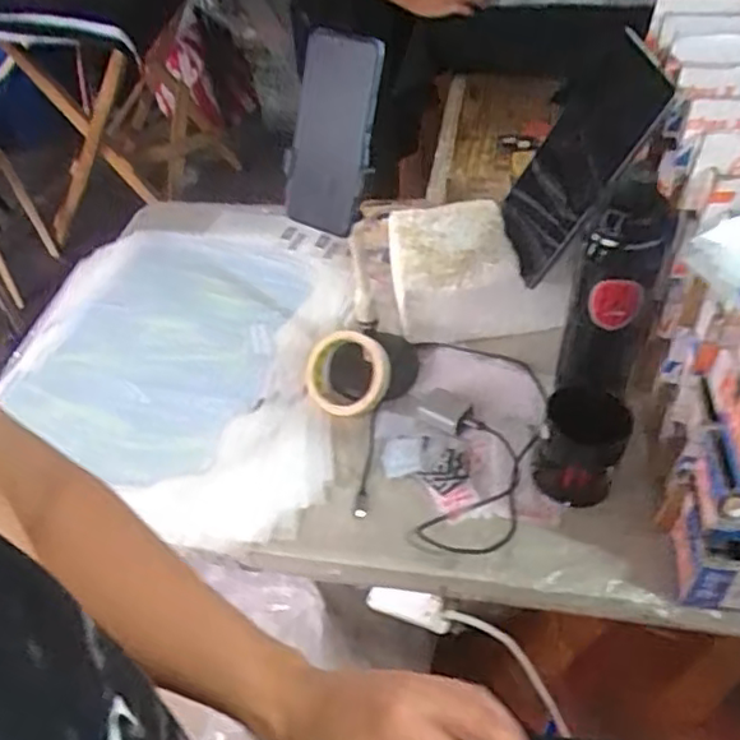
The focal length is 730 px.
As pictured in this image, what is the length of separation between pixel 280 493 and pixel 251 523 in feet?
0.153

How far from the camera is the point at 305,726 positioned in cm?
42.5

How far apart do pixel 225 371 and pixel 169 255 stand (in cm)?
28.3

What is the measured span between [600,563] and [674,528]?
7.5 cm

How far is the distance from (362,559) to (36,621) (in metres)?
0.493

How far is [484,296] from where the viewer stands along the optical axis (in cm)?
88.2

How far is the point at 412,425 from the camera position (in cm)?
82.6

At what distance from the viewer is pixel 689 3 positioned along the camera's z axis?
2.502 feet

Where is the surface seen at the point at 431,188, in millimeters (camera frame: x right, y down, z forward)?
(107, -313, 1264)

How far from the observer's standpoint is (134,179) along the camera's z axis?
2.348m

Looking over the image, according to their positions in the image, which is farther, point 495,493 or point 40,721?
point 495,493

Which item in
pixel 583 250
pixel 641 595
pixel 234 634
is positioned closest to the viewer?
pixel 234 634

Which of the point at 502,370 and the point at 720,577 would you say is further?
the point at 502,370

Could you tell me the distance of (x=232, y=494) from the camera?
0.753 m

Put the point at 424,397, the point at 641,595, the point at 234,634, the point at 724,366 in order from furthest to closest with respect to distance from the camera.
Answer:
the point at 424,397
the point at 641,595
the point at 724,366
the point at 234,634

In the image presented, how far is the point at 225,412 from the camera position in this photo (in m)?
0.835

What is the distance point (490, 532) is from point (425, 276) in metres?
0.303

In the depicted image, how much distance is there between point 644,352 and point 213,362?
50.6 centimetres

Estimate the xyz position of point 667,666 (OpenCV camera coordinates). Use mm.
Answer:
(551, 549, 1358)

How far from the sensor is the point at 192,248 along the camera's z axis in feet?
3.530

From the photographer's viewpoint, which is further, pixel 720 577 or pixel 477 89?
pixel 477 89

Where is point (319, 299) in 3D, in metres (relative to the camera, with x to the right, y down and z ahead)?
(-0.069, -0.097, 1.008)

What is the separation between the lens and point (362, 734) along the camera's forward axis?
1.347 feet
